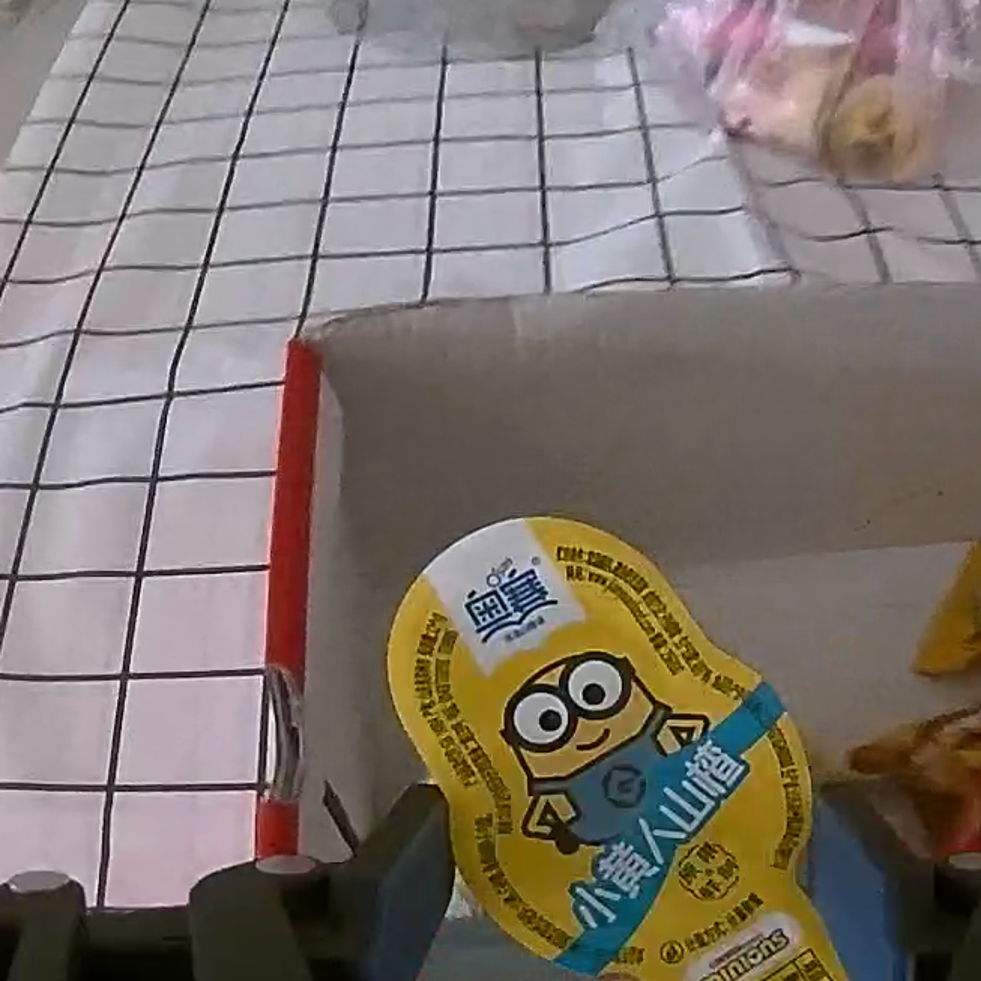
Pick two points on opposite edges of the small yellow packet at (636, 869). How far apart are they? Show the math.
True span ~ 4.7 cm
Edge pixels: (545, 957), (791, 723)
Span in pixels = sqrt((791 - 545)**2 + (957 - 723)**2) = 340 px
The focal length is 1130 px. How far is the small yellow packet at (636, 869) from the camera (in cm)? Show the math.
Depth = focal length * true span / span in pixels = 1130 * 4.7 / 340 = 15.6 cm
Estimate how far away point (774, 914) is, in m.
0.148
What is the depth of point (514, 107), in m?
0.490
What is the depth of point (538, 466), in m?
0.301
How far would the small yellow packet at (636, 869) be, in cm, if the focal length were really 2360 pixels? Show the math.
Depth = focal length * true span / span in pixels = 2360 * 4.7 / 340 = 32.6 cm
